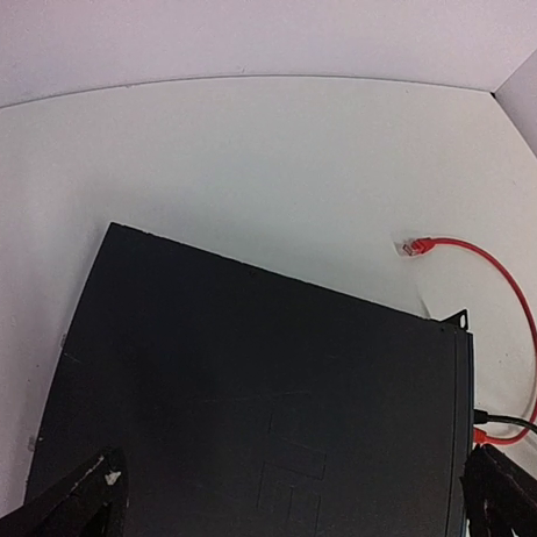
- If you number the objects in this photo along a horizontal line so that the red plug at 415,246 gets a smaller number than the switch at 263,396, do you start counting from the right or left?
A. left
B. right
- B.
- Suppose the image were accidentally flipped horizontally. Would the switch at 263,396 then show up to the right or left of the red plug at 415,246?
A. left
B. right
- B.
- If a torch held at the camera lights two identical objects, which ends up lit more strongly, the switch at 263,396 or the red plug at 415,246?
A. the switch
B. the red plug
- A.
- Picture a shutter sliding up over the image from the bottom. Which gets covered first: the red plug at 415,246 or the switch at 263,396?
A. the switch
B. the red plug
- A.
